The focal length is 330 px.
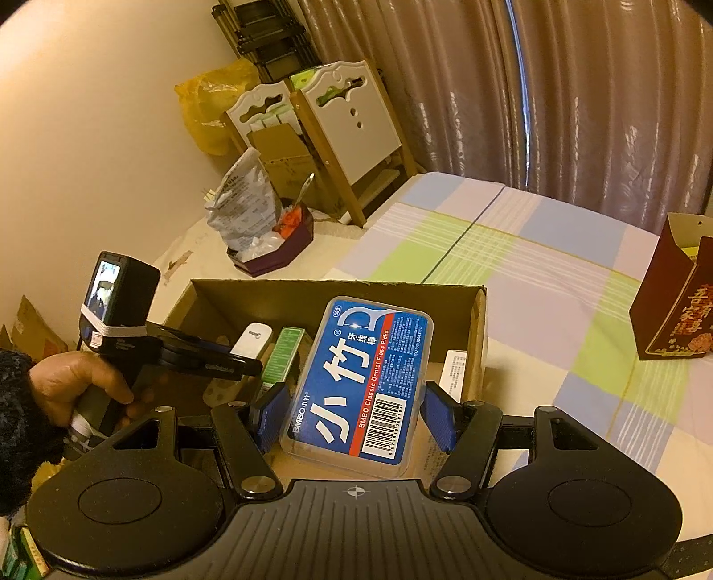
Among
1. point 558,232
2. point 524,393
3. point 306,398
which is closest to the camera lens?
point 306,398

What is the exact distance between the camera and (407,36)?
1063 mm

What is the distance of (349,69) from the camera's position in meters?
0.90

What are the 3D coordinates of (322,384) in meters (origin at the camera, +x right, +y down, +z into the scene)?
(-0.013, 0.029, 0.126)

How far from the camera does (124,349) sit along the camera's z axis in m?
0.20

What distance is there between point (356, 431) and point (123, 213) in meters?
1.58

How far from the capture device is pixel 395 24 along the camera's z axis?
40.75 inches

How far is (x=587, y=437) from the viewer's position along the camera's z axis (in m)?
0.07

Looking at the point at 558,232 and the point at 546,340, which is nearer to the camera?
the point at 546,340

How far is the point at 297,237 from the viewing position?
1.02m

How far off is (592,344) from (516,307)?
0.341ft

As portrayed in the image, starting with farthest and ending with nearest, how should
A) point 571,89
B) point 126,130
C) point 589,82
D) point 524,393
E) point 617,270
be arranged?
point 126,130, point 571,89, point 589,82, point 617,270, point 524,393

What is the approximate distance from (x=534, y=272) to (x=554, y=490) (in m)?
0.39

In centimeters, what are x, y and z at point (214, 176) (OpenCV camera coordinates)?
(-70.0, -65.5, 145.1)

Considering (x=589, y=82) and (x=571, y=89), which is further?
(x=571, y=89)

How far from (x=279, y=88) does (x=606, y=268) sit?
4.616 feet

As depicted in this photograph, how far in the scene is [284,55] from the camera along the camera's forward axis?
138.6cm

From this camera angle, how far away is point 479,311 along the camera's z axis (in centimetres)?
22.9

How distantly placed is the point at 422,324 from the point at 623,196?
4.795ft

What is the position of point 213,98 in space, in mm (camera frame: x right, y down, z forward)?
(-592, -875, 1094)

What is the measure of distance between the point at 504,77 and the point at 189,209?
1.53m

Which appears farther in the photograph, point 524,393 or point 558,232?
point 558,232

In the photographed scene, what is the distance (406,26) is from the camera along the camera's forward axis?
3.362 feet
